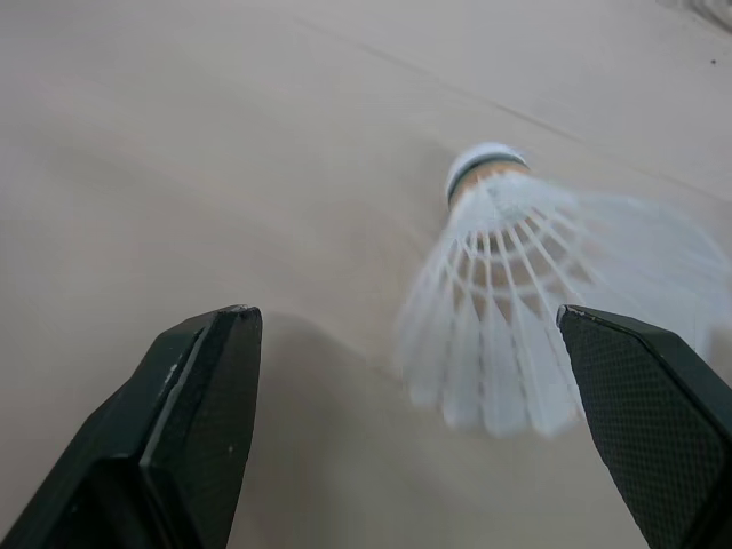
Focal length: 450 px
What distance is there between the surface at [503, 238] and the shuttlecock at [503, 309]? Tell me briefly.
I'd say 0.9 inches.
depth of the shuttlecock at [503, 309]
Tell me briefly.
Depth: 4.8 inches.
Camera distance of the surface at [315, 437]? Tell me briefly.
Somewhere near 3.6 inches.
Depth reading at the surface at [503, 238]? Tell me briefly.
It's about 5.2 inches away.
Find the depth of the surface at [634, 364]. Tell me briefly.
It's 2.9 inches away.
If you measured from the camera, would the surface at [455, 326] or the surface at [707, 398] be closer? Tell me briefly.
Should be the surface at [707, 398].
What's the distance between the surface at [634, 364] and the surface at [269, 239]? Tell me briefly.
It's about 3.4 inches.
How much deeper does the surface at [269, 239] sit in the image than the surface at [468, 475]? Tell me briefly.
Depth difference is 1.0 inches.
